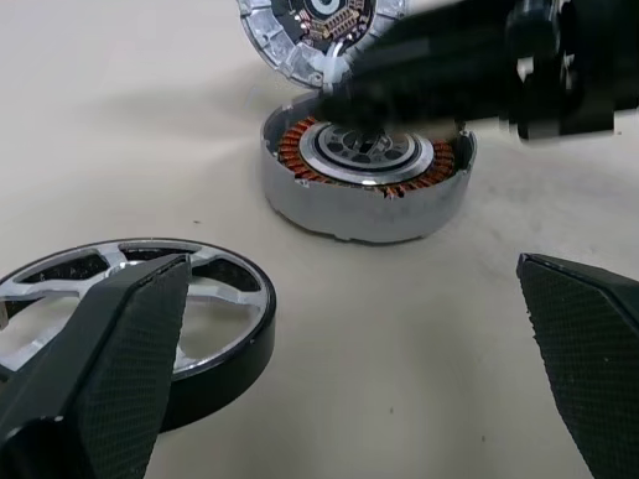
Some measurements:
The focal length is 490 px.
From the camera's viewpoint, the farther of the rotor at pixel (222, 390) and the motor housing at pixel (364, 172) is the motor housing.
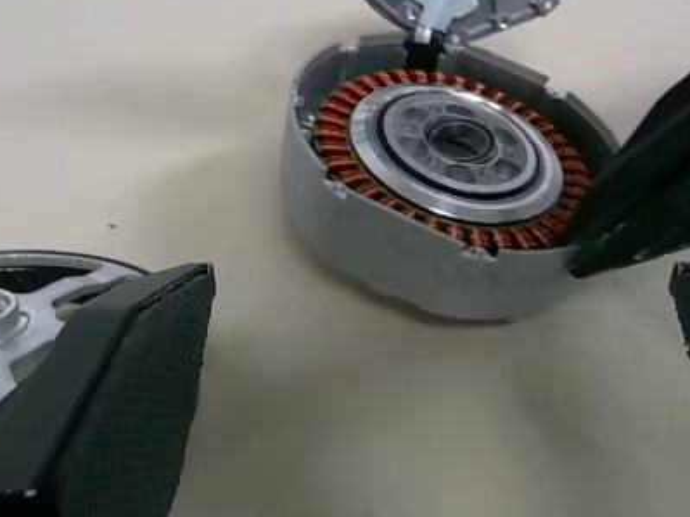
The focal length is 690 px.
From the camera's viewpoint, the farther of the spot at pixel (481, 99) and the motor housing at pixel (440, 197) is the spot at pixel (481, 99).
